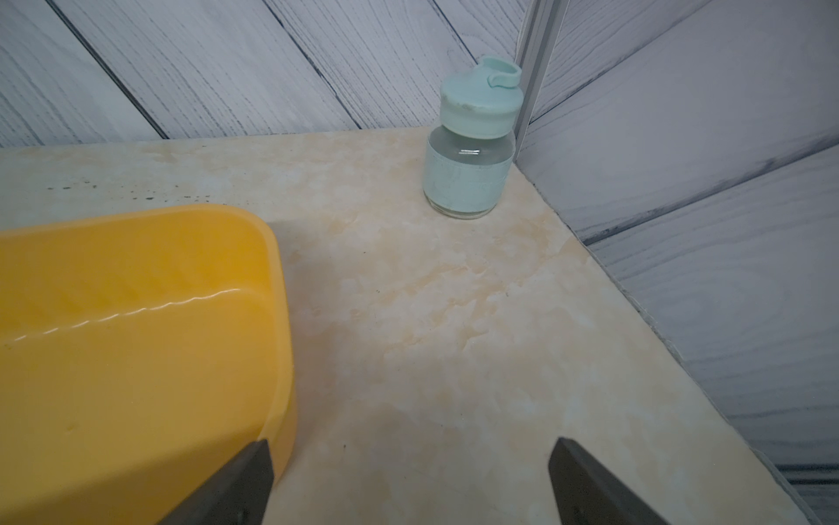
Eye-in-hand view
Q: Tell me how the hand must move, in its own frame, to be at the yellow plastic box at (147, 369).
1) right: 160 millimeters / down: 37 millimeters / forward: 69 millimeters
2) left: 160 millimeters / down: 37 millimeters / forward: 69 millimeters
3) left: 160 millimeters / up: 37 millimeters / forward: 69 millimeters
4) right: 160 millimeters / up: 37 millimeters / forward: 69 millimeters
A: 2
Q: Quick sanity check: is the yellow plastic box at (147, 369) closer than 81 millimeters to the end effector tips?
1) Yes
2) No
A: 2
